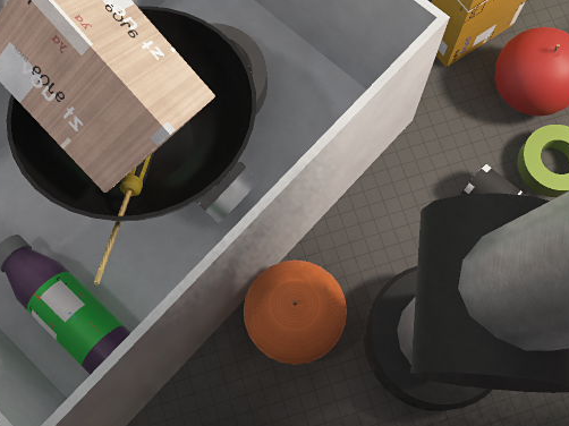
Query: Estimate the true distance between the bottle at [59, 303] and the screwdriver at [130, 189]. Measure in millimetres. No need to be exact.
Result: Straight line: 120 mm.
Query: Taking 400 mm as the threshold, is the screwdriver at [130, 189] beyond it from the camera? Yes or no?
Result: yes
Query: Estimate depth: the bottle at [59, 303]. Measure in millimetres. No need to be exact.
Result: 555 mm from the camera.
